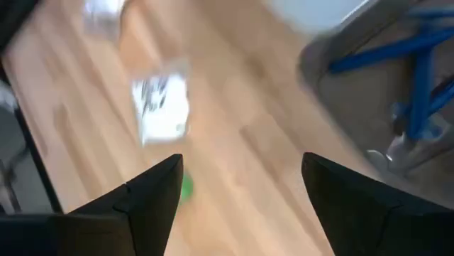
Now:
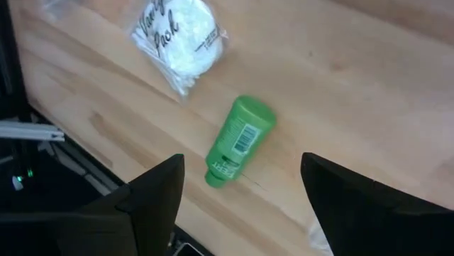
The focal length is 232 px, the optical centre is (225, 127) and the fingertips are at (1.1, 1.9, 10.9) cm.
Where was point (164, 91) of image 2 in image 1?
[130, 128]
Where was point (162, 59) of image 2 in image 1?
[143, 116]
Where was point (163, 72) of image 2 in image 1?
[138, 118]
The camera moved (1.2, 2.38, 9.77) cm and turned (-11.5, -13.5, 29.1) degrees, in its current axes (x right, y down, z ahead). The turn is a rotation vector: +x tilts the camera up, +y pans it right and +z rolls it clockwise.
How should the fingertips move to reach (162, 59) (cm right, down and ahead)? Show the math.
Same point in image 1: (143, 116)
Lens distortion: small
Corrected for the turn = (143, 116) rotated by (11.5, 13.5, -29.1) degrees = (191, 99)
Parallax in y = 99 - 59 = 40 px
Pixels from centre = 99 - 127 = -28 px
Depth = (focal length * move down - pixels from centre * move ahead) / parallax = (232 * 2.38 - (-28) * 9.77) / 40 = (552.16 - (-273.56)) / 40 = 825.72 / 40 = 20.6 cm
Right of the camera = (x - centre x) * depth / focal length = (162 - 225) * 20.6 / 232 = -5.6 cm
Down from the camera = (y - centre y) * depth / focal length = (59 - 127) * 20.6 / 232 = -6.0 cm
From the fingertips = (right, down, depth) - fingertips = (-5.6, -6.0, 20.6) - (1.1, 1.9, 10.9) = (-6.7, -7.9, 9.7) cm
Between the fingers? no
